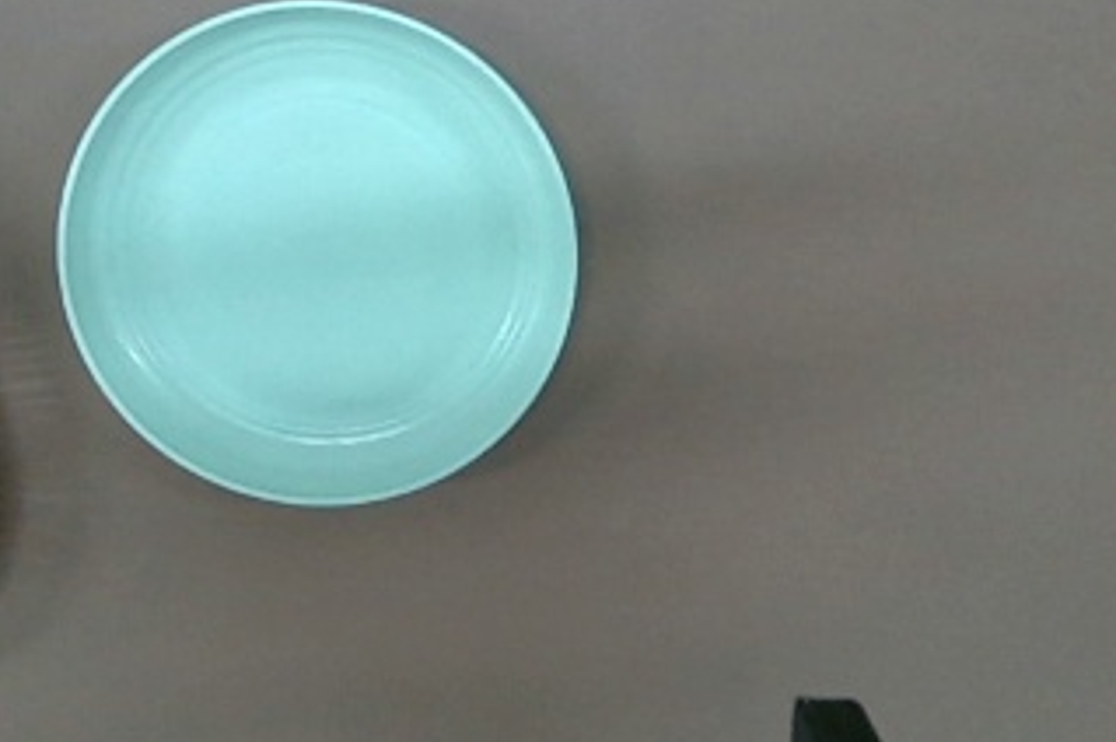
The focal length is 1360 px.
Moving sideways at a steady speed, the pale mint plate near (316, 232) would exit the picture quickest by heading which way, left or right?

Left

Would the pale mint plate near (316, 232) get closer to the centre if the camera's view shifted right?

No

